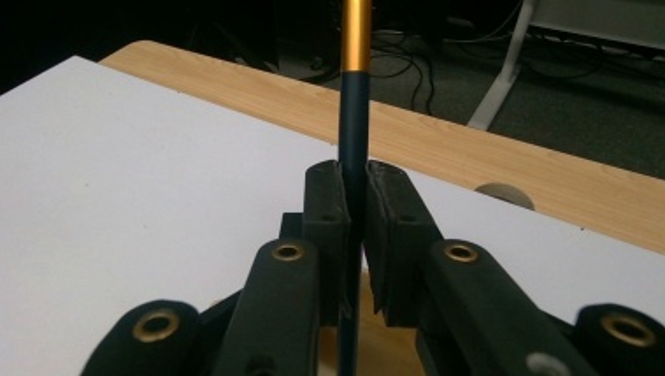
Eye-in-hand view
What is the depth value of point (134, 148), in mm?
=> 360 mm
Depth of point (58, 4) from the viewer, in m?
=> 0.887 m
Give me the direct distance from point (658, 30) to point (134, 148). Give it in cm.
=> 151.9 cm
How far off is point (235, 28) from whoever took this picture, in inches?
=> 57.1 in
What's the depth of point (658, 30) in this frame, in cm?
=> 119.1 cm
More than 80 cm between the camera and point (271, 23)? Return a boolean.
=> True
